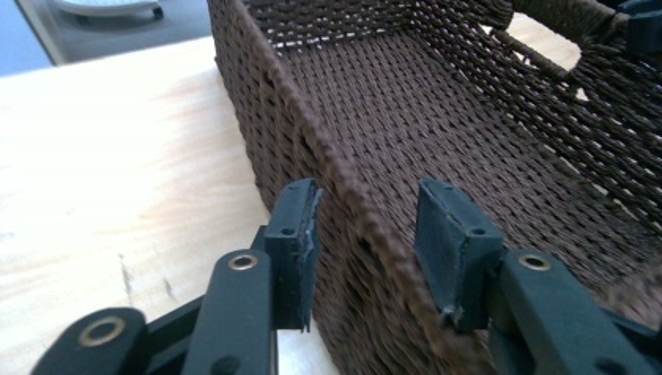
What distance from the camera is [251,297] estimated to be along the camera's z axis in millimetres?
60

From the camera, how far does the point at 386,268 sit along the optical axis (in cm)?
8.8

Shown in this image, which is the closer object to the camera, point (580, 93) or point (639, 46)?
point (639, 46)

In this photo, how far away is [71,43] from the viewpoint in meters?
1.475

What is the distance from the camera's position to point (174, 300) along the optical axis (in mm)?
204

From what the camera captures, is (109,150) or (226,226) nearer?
(226,226)

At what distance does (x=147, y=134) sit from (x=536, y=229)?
1.065 feet

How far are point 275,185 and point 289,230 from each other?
14.1cm

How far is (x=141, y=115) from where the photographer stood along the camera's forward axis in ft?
1.033

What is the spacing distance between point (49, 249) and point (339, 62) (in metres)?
0.299

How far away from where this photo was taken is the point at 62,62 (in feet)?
3.963

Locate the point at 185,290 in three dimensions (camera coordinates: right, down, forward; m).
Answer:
(-0.089, 0.063, 0.208)

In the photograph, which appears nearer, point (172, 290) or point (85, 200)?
point (172, 290)

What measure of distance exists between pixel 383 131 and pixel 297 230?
0.241 m

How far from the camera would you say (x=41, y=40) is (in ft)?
3.710

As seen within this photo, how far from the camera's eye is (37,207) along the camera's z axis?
241 mm

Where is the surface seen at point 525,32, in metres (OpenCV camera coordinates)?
(0.294, -0.234, 0.512)
